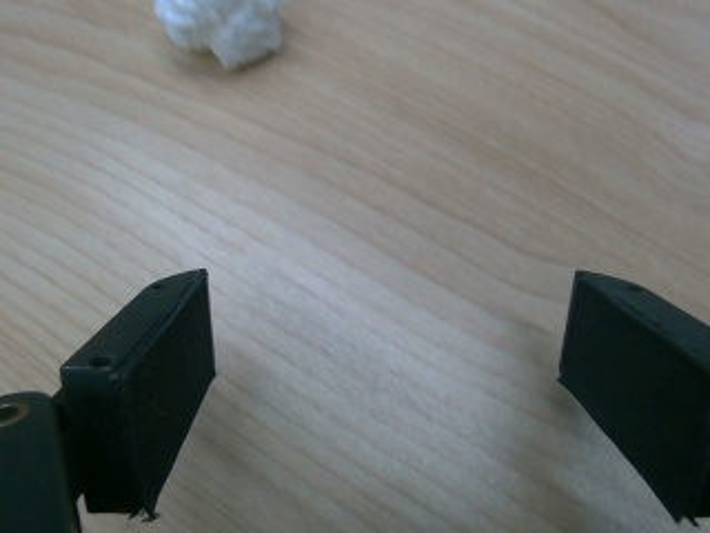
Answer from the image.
**Question:** Need depth of the crumpled paper ball located at (218, 29) from the camera.
[a] 13.5 centimetres [b] 6.4 centimetres
**Answer:** a

**Question:** What depth does the camera see the point at (138, 54) at?
[a] 7.5 centimetres [b] 15.4 centimetres
**Answer:** b

**Question:** Depth of the point at (509, 309) from the viewer?
[a] 5.5 centimetres [b] 12.0 centimetres [c] 8.1 centimetres
**Answer:** b

**Question:** Need the closer of the point at (200, 418) and the point at (629, 76) to the camera.
[a] the point at (629, 76) [b] the point at (200, 418)
**Answer:** b

**Question:** In three-dimensional space, how far apart are the crumpled paper ball located at (218, 29) and the point at (200, 418)?
[a] 28.9 centimetres [b] 6.4 centimetres [c] 10.5 centimetres [d] 17.4 centimetres
**Answer:** c

**Question:** I want to know how far the point at (629, 76) is from the point at (509, 309).
[a] 1.4 centimetres [b] 2.5 centimetres [c] 8.6 centimetres [d] 4.7 centimetres
**Answer:** c

**Question:** Say how much deeper the point at (629, 509) sits than the point at (123, 443).
[a] 2.8 centimetres [b] 4.0 centimetres [c] 5.6 centimetres [d] 7.9 centimetres
**Answer:** b

